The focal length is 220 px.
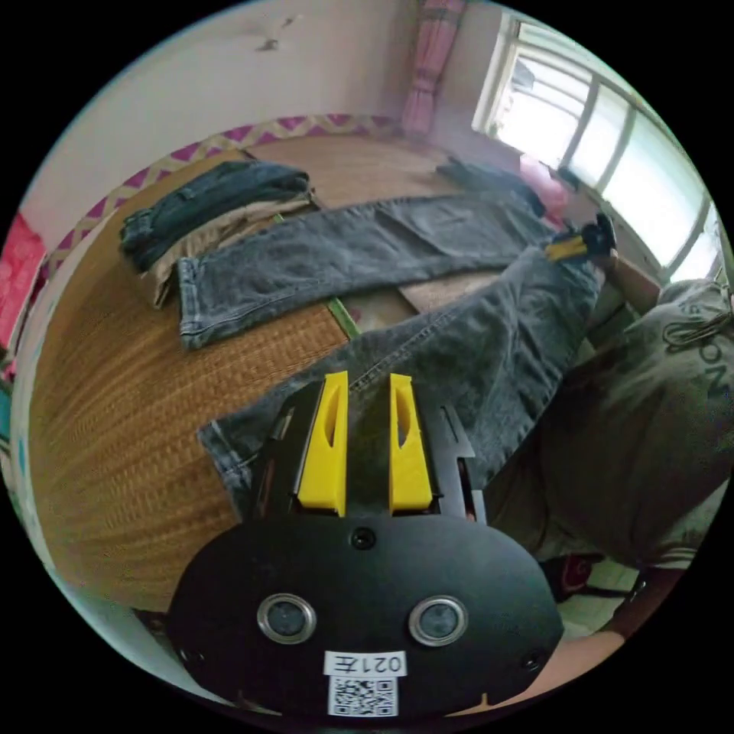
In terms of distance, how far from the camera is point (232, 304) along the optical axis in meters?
0.231

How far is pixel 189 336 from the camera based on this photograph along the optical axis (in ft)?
0.630

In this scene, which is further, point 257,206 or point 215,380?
point 257,206

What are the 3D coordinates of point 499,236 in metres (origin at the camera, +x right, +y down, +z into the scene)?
(0.333, -0.354, 0.438)

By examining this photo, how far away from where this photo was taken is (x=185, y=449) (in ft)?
0.525

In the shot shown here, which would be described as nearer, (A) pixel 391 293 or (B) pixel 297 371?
(B) pixel 297 371

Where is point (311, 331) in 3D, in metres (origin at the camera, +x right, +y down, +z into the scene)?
(-0.067, -0.047, 0.237)

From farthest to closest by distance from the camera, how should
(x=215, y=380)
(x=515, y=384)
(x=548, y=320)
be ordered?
(x=548, y=320) → (x=515, y=384) → (x=215, y=380)

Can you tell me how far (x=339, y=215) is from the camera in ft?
1.156

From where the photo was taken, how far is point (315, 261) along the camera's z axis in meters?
0.283

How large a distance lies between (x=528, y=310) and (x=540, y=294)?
8.4cm

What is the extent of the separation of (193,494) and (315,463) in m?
0.182

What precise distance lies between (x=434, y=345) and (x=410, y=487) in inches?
6.63

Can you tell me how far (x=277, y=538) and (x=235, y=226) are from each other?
0.444 metres

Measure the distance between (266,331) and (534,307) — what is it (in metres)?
0.451

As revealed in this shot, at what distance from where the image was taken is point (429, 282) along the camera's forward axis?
312 millimetres

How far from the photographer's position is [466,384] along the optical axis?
22.0 cm

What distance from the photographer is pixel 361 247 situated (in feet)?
1.044

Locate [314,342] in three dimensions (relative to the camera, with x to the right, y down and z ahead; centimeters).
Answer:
(-6.2, -3.4, 23.1)

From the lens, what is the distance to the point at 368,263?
11.86 inches

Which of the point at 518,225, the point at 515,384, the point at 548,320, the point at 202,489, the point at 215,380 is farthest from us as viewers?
the point at 518,225

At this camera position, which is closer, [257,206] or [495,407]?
[495,407]

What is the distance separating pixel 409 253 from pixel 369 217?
0.134m
